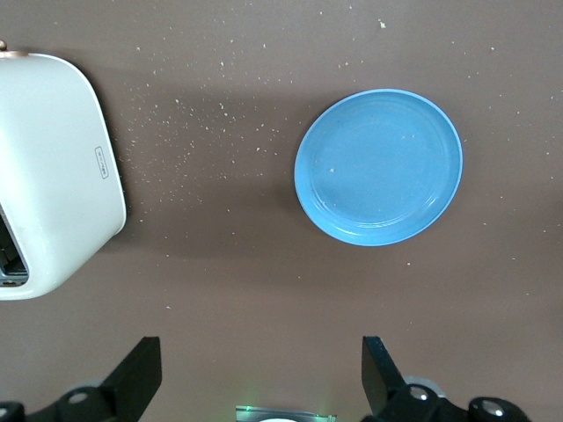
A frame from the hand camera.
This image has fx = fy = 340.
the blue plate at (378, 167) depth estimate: 42.2 cm
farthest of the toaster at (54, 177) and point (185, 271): point (185, 271)
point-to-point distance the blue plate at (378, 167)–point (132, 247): 36.7 cm
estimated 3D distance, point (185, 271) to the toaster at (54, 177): 24.0 cm
